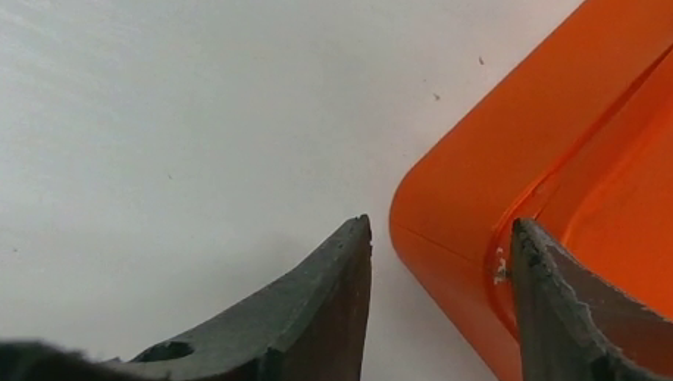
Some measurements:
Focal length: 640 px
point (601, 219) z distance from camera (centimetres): 15
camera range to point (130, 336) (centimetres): 18
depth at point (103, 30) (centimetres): 16
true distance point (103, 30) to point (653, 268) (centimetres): 15
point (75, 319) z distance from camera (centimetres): 17
